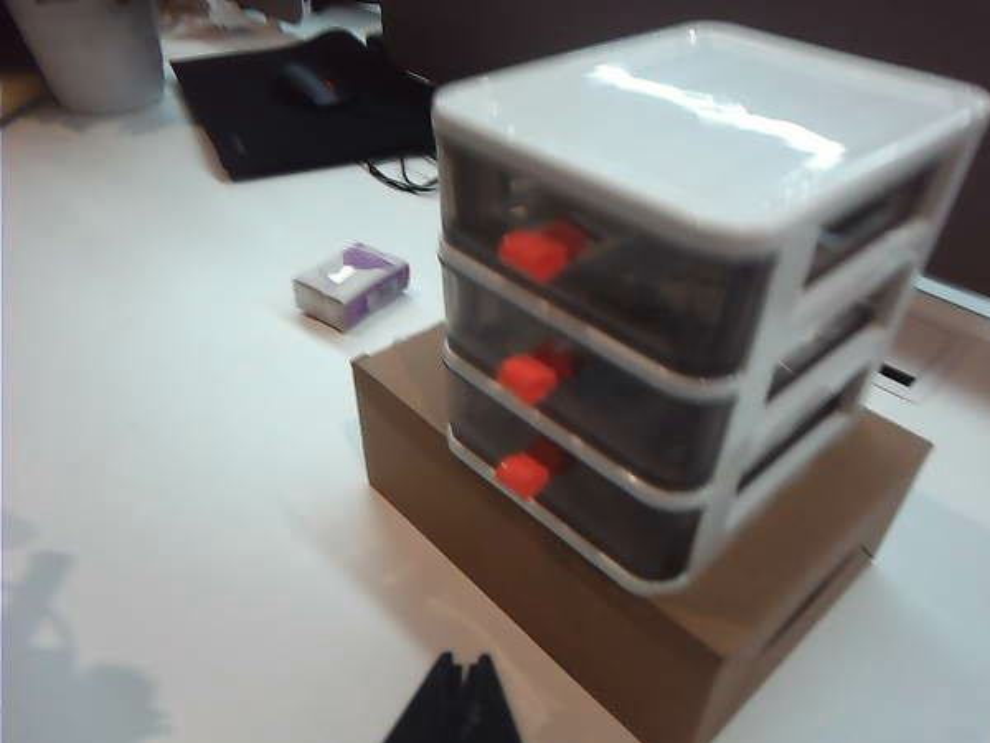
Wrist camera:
The distance from the camera to the three-tier smoky plastic drawer at column 695, row 213 is 0.185 m.
Relative to my fingers, the three-tier smoky plastic drawer at column 695, row 213 is on my right.
The up/down move of the end effector in its own frame that lines it up with the three-tier smoky plastic drawer at column 695, row 213 is 0.023 m up.
